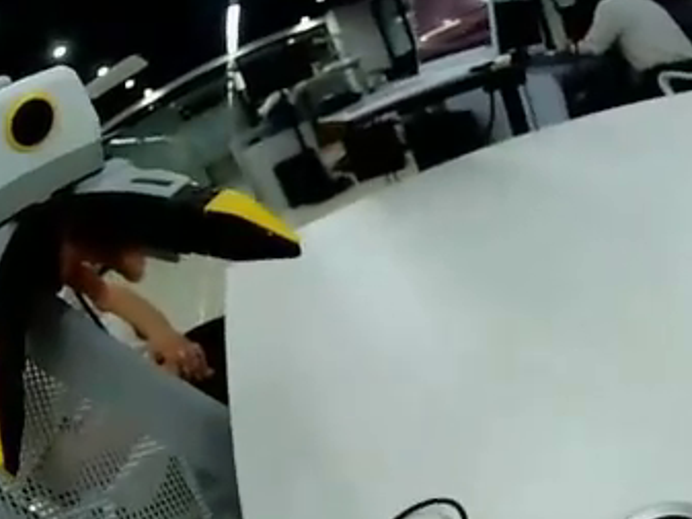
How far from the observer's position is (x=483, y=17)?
554mm

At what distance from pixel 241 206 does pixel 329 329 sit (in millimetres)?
125

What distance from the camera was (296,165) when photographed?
383.8 cm

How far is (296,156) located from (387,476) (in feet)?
12.577

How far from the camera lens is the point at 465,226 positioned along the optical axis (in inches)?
13.76

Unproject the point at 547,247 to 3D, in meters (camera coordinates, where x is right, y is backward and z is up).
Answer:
(0.135, -0.273, 0.012)

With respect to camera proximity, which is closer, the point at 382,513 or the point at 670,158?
the point at 382,513

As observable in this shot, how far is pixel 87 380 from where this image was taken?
0.210 metres

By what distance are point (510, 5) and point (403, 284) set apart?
2799 mm

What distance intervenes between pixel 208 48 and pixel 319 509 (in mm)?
5588

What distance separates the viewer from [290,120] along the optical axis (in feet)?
12.299

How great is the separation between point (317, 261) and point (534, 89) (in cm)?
193.0

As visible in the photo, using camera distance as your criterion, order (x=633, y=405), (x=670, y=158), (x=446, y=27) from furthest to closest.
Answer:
(x=446, y=27) → (x=670, y=158) → (x=633, y=405)

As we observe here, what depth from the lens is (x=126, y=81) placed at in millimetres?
4564

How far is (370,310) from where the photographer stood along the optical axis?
0.287 meters

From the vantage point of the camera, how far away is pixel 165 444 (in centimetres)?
22.6

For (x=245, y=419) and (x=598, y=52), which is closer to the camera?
(x=245, y=419)

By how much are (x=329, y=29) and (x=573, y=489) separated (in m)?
5.568

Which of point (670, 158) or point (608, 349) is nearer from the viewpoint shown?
point (608, 349)

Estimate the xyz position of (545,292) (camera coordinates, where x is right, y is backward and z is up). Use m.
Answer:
(0.113, -0.230, -0.016)

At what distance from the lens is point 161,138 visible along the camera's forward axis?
492.3cm

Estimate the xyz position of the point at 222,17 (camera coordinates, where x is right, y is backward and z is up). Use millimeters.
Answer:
(-1492, -4278, 2791)

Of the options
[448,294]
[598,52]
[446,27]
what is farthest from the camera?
[598,52]
